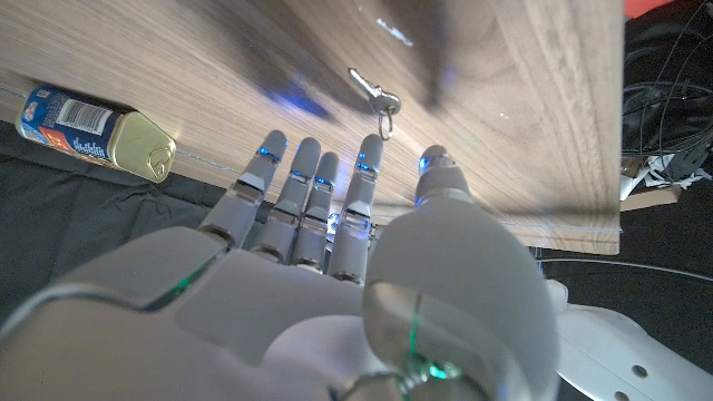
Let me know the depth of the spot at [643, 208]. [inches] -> Roughly 47.3 in.
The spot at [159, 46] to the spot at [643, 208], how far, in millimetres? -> Somewhere around 1864 mm.
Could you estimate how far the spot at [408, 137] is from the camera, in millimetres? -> That's 188 mm.
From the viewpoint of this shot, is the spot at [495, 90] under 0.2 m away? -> yes
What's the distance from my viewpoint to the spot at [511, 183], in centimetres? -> The camera is 22.8 cm from the spot at [511, 183].
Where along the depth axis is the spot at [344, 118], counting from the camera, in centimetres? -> Estimated at 18.0 cm.
